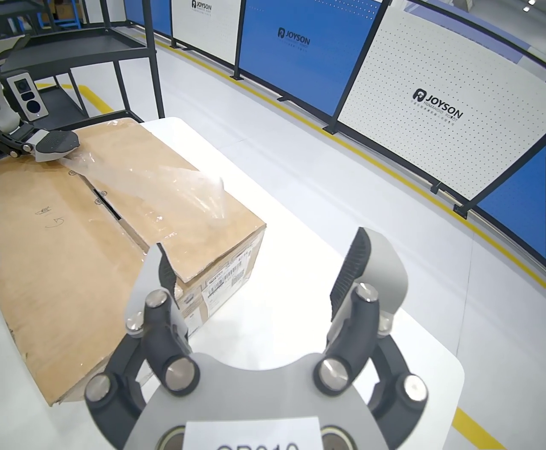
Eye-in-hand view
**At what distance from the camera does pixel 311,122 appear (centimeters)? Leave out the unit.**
217.7

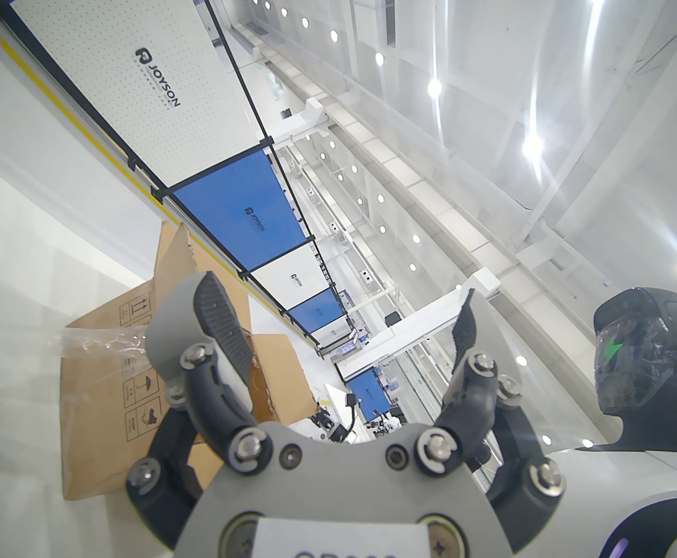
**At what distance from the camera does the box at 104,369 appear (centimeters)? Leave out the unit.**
29.4

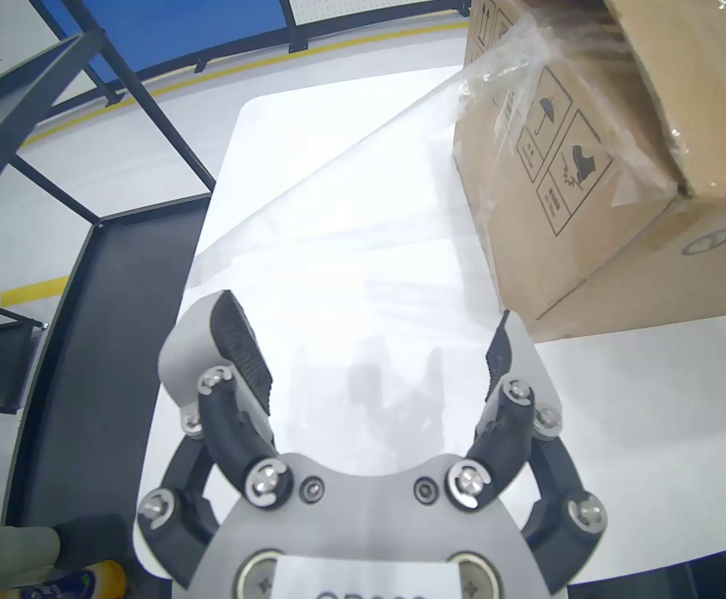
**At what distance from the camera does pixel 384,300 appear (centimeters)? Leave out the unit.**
25.4

